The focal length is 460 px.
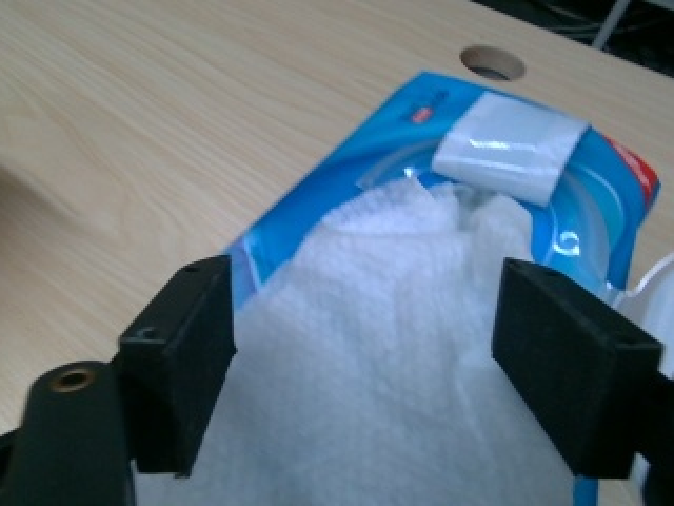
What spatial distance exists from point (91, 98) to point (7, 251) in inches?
4.66

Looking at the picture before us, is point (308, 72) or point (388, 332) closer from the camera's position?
point (388, 332)

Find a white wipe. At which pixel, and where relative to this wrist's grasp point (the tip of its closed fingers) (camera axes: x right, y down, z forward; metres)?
(380,317), offset (0.006, 0.007, -0.003)

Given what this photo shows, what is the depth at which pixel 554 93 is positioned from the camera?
1.063 feet

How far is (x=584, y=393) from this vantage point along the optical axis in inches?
2.87

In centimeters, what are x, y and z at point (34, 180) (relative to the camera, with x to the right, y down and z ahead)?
(-15.4, -3.7, 22.5)

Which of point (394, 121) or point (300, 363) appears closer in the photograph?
point (300, 363)

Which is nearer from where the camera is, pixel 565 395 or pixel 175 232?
pixel 565 395

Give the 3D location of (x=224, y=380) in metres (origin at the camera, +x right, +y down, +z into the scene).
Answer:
(-0.023, 0.026, 0.093)

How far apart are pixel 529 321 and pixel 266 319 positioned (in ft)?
0.18

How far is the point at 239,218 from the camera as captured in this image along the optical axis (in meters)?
0.22

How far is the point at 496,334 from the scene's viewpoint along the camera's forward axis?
0.333ft

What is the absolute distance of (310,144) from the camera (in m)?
0.26

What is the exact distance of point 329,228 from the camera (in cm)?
13.5

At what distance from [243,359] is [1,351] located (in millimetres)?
129

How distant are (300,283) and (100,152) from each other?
18.6 centimetres

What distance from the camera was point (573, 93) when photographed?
0.33m

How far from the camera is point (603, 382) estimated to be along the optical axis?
6.9cm
